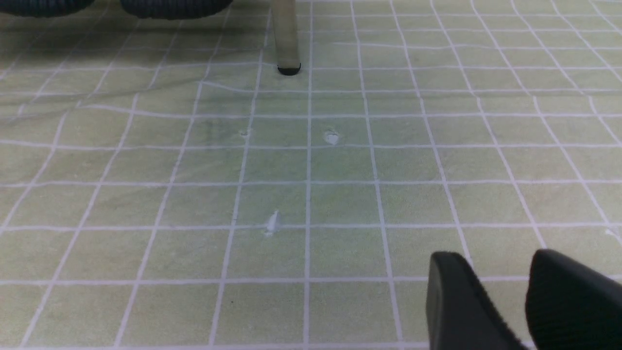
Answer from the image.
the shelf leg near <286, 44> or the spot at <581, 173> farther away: shelf leg near <286, 44>
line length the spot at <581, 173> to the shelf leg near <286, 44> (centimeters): 23.2
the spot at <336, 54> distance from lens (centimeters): 39.4
